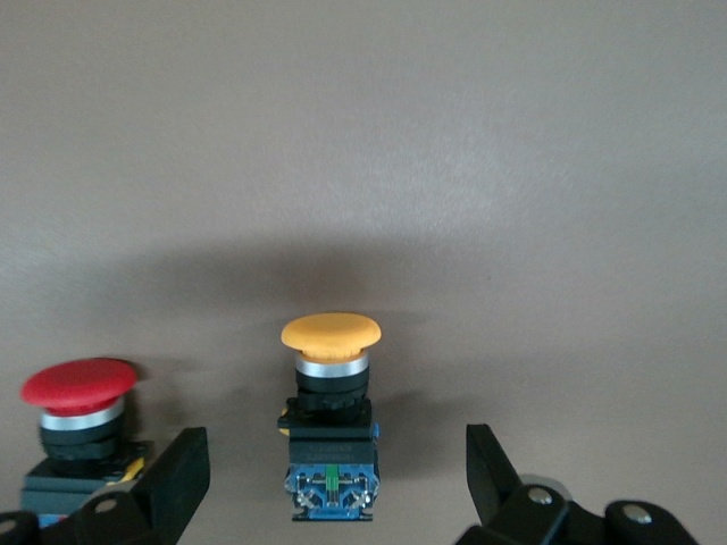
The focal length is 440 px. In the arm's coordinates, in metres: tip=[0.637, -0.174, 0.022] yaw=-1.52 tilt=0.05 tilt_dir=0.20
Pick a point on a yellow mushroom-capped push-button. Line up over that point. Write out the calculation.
Yellow mushroom-capped push-button: at (328, 416)
Where the gripper would land: (338, 422)
Error right in the image ≈ -0.005 m
Error up in the image ≈ 0.002 m
Image right, in the arm's axes = (cos(yaw), sin(yaw)) = (cos(-1.52), sin(-1.52)) = (0.051, -0.999)
Image up, in the arm's axes = (-sin(yaw), cos(yaw)) = (0.999, 0.051)
Move = error right * image right + error up * image up = -0.005 * (0.051, -0.999) + 0.002 * (0.999, 0.051) = (0.002, 0.005) m
Goal = tip + move = (0.637, -0.174) + (0.002, 0.005) = (0.639, -0.169) m
Length of the move = sqrt(0.002^2 + 0.005^2) = 0.005 m
Lined up before the move (within 0.02 m)? 0.005 < 0.02, so yes
